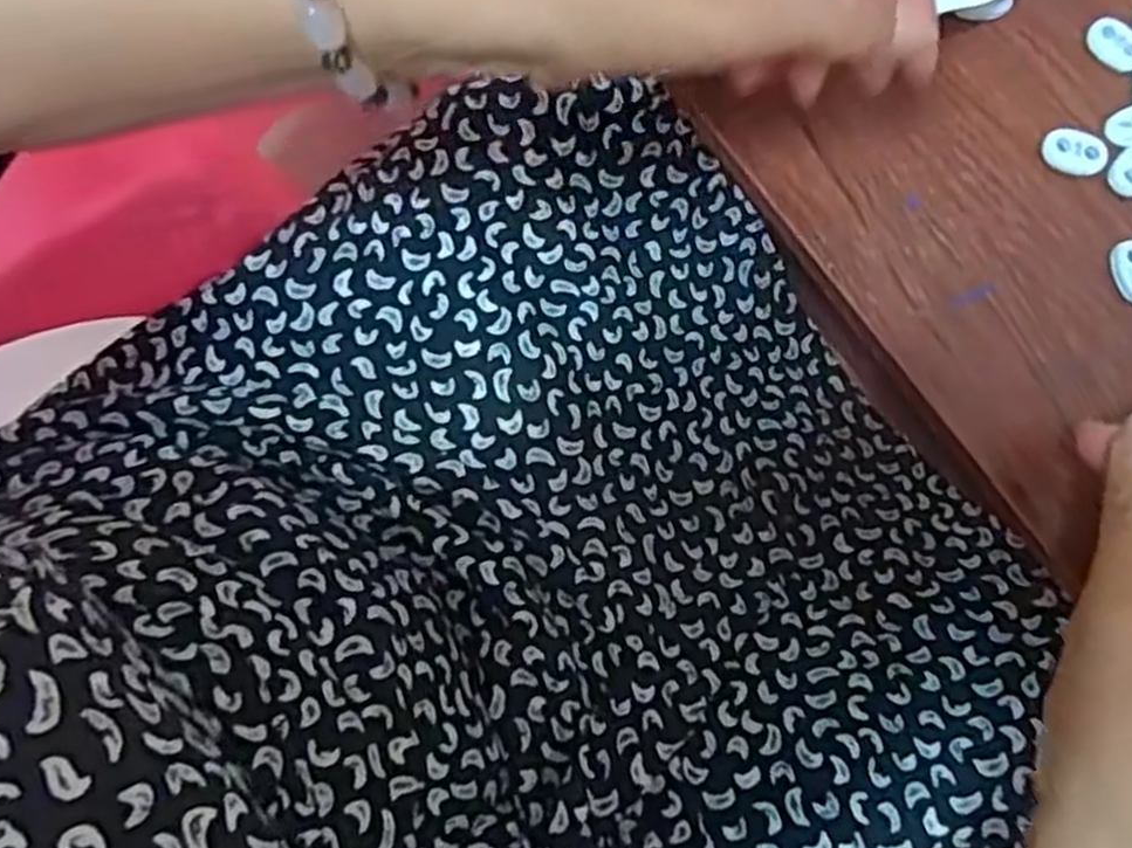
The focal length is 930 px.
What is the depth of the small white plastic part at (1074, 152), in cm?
33.9
